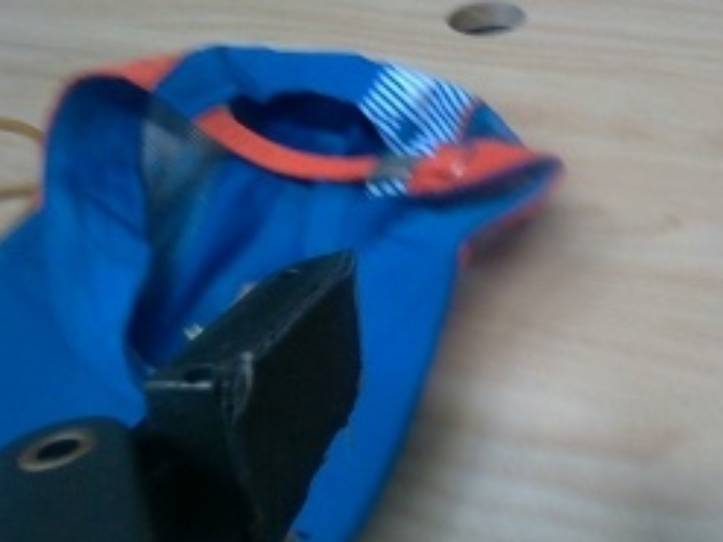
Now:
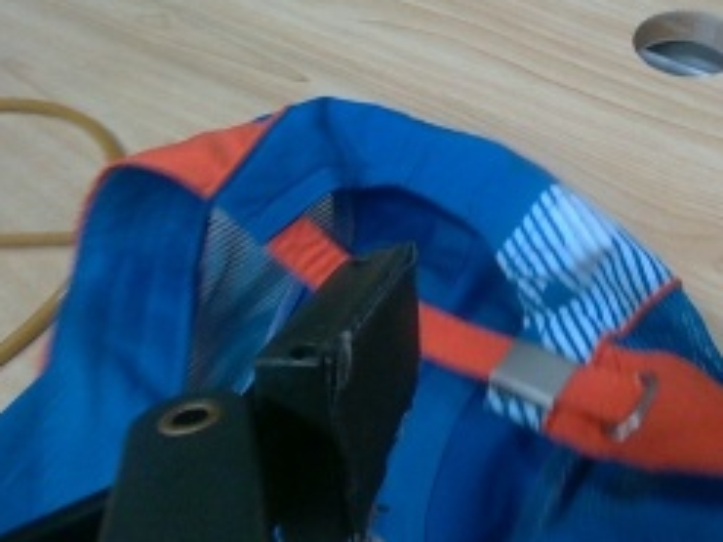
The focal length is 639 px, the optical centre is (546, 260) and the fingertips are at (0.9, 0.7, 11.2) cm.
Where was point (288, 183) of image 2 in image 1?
[206, 86]
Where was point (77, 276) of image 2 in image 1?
[49, 163]
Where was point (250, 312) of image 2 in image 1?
[188, 198]
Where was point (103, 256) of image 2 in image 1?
[69, 148]
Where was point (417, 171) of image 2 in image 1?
[297, 79]
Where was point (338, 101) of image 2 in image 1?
[231, 49]
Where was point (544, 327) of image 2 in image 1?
[402, 153]
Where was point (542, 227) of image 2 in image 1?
[390, 86]
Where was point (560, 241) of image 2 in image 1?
[404, 92]
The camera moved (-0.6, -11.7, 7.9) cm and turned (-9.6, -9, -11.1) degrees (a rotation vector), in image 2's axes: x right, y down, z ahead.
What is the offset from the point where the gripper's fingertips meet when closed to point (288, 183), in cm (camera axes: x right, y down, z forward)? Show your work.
In image 1: (206, 86)
Lens distortion: small
Without the rotation = (206, 86) rotated by (9.6, 9, 11.1) degrees = (356, -74)
Disparity in y = -74 − 183 = -257 px
Pixels from centre = -74 − 260 = -334 px
Depth = (focal length × move down − pixels from centre × move ahead) ÷ disparity = (639 × (-11.7) − (-334) × 7.9) ÷ (-257) = (-7476.3 − (-2638.6)) ÷ (-257) = -4837.7 ÷ (-257) = 18.8 cm
Right of the camera = (x − centre x) × depth ÷ focal length = (288 − 546) × 18.8 ÷ 639 = -7.6 cm
Down from the camera = (y − centre y) × depth ÷ focal length = (183 − 260) × 18.8 ÷ 639 = -2.3 cm
From the fingertips = (right, down, depth) − fingertips = (-7.6, -2.3, 18.8) − (0.9, 0.7, 11.2) = (-8.5, -3.0, 7.6) cm
Would the fingertips close on that exact spot? no
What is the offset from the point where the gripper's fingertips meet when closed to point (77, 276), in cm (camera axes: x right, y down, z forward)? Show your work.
In image 1: (49, 163)
Lens distortion: small
Without the rotation = (49, 163) rotated by (9.6, 9, 11.1) degrees = (209, -16)
Disparity in y = -16 − 276 = -292 px
Pixels from centre = -16 − 260 = -276 px
Depth = (focal length × move down − pixels from centre × move ahead) ÷ disparity = (639 × (-11.7) − (-276) × 7.9) ÷ (-292) = (-7476.3 − (-2180.4)) ÷ (-292) = -5295.9 ÷ (-292) = 18.1 cm
Right of the camera = (x − centre x) × depth ÷ focal length = (77 − 546) × 18.1 ÷ 639 = -13.3 cm
Down from the camera = (y − centre y) × depth ÷ focal length = (276 − 260) × 18.1 ÷ 639 = 0.5 cm
From the fingertips = (right, down, depth) − fingertips = (-13.3, 0.5, 18.1) − (0.9, 0.7, 11.2) = (-14.2, -0.2, 6.9) cm
Would the fingertips close on that exact spot? no
